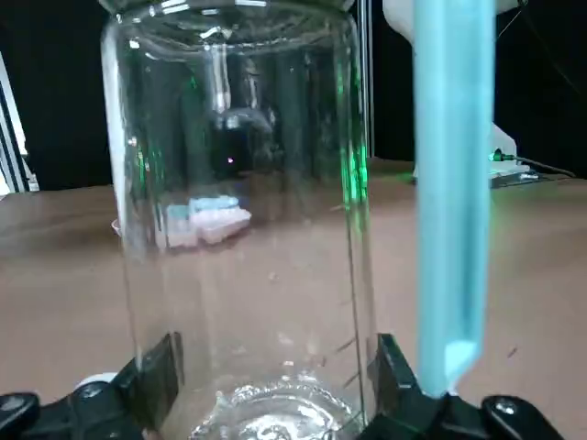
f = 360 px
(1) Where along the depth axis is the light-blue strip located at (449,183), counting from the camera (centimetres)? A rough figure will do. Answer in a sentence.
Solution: Seen from the camera, the light-blue strip located at (449,183) lies at a depth of 9 cm.
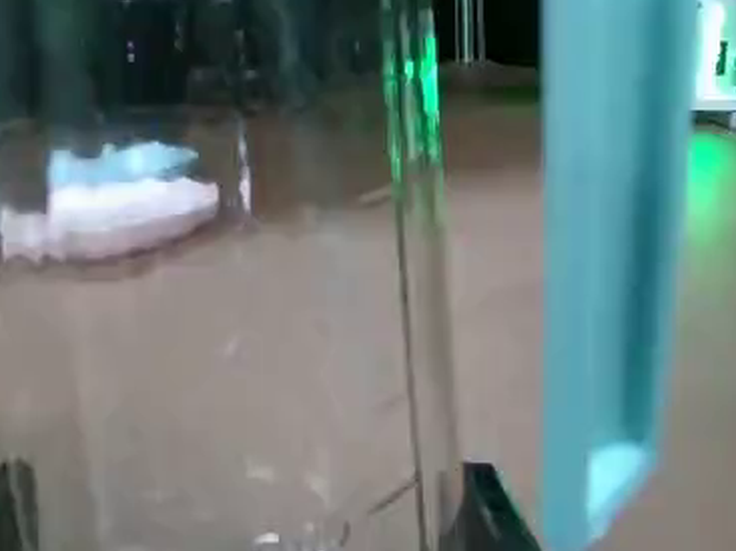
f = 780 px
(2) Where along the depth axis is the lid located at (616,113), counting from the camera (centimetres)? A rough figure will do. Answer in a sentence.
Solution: Seen from the camera, the lid located at (616,113) lies at a depth of 9 cm.
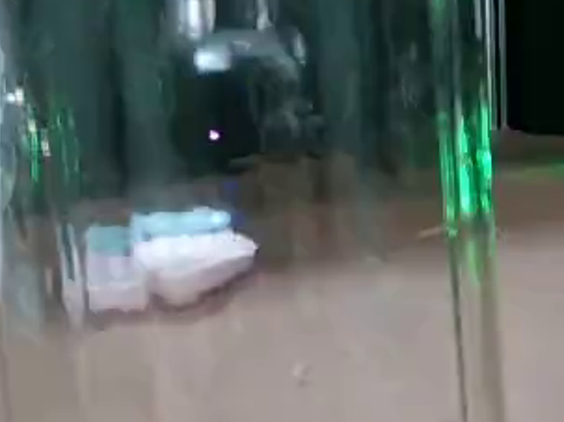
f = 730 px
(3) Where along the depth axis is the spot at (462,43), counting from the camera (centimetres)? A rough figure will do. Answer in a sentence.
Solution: Seen from the camera, the spot at (462,43) lies at a depth of 9 cm.
